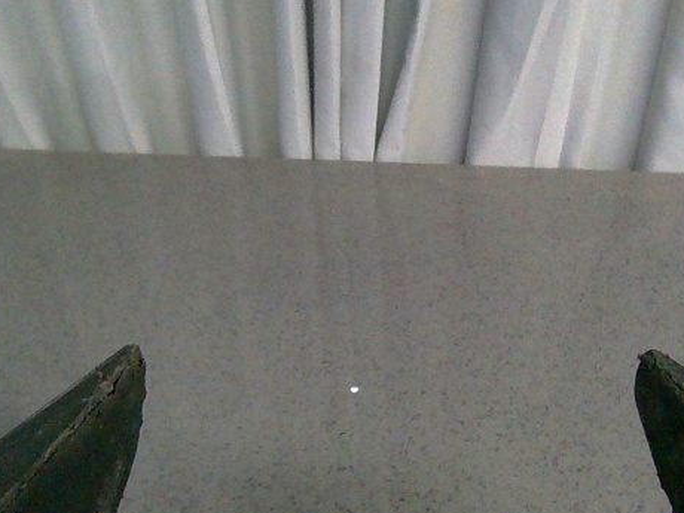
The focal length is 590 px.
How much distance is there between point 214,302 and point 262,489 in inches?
7.10

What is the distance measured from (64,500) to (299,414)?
0.314m

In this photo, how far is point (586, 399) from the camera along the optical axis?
1.264 feet

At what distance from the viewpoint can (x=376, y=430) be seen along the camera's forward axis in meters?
0.369

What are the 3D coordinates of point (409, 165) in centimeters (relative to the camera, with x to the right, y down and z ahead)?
(7.8, -10.4, 67.8)

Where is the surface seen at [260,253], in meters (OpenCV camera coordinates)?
(-0.073, -0.003, 0.538)

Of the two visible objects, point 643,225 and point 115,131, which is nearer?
point 643,225

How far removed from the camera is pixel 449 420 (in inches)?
14.74

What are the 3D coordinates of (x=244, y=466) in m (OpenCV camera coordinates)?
(-0.057, 0.123, 0.350)

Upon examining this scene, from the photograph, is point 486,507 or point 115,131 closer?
point 486,507

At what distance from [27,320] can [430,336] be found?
0.315m

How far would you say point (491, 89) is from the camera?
597mm

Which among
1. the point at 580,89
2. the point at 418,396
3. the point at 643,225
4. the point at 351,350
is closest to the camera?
the point at 418,396

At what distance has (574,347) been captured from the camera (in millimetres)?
426

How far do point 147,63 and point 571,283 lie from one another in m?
0.524

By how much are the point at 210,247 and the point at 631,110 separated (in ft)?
1.499

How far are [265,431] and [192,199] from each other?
0.326m

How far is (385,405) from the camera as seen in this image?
1.267 ft

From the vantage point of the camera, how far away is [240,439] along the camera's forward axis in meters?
0.367

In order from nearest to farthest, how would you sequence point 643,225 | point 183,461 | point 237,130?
point 183,461, point 643,225, point 237,130

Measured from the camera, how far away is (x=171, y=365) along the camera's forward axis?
1.382ft

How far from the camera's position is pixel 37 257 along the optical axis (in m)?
0.541

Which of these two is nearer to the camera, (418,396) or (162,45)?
(418,396)
